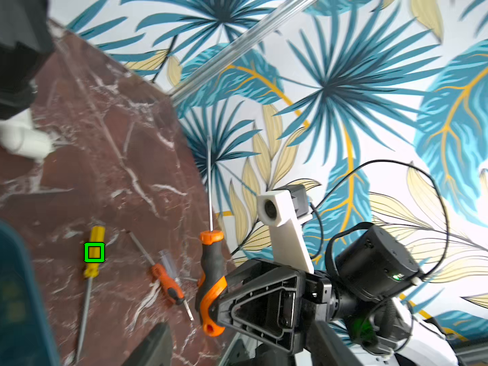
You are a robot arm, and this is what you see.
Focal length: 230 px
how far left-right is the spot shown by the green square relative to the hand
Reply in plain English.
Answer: That's 0.200 metres to the left.
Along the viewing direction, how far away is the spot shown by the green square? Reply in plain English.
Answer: I'd estimate 0.312 metres.
